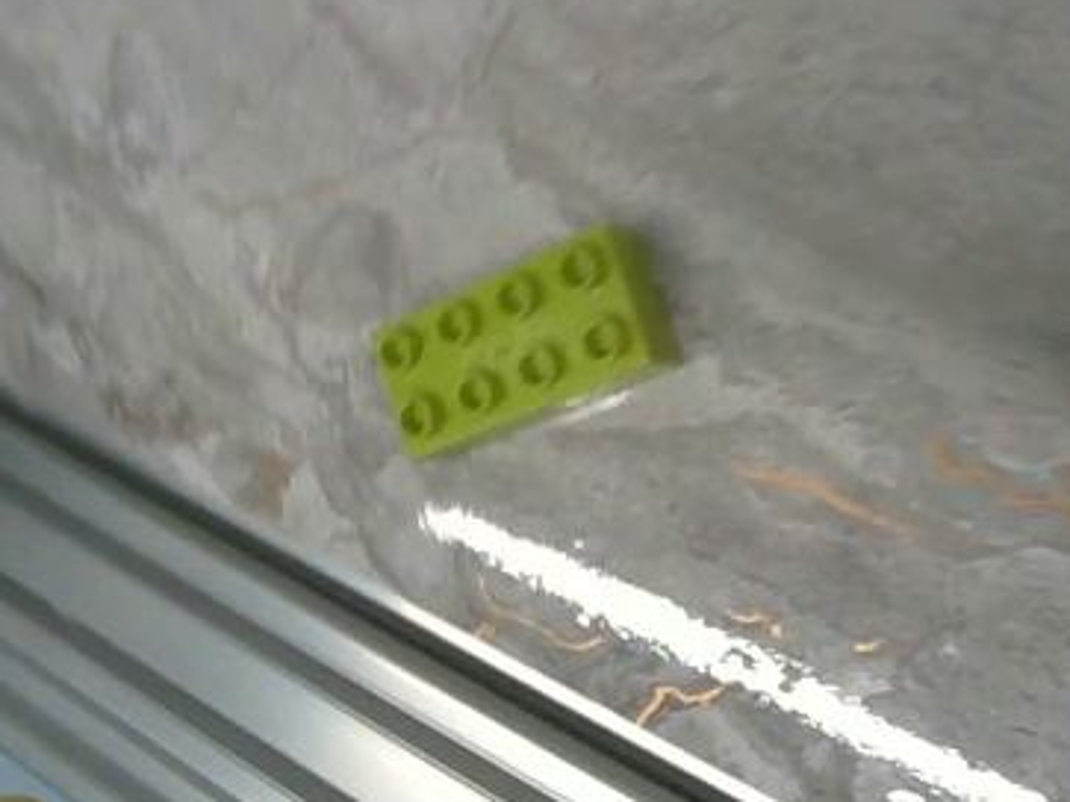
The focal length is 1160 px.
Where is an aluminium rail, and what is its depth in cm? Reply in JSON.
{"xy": [384, 703], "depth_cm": 29.1}
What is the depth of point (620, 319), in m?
0.24
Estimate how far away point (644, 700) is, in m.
0.26
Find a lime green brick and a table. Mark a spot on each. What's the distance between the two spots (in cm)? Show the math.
Lime green brick: at (526, 340), depth ≈ 24.9 cm
Table: at (1062, 54), depth ≈ 22.1 cm
Offset in the image plane ≈ 11.8 cm
Depth offset = 24.9 − 22.1 = 2.8 cm
Distance = √(offset in the image plane² + depth offset²) = √(11.8² + 2.8²) = 12.1 cm
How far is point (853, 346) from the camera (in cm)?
23.8
